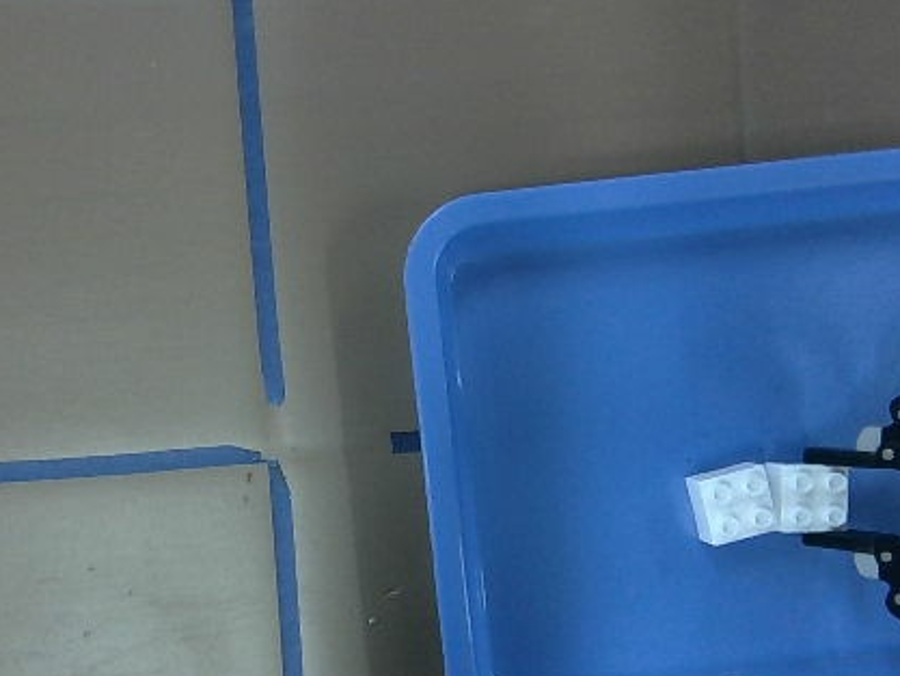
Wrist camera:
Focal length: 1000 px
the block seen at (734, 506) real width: 37 mm
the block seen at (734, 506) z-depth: 474 mm
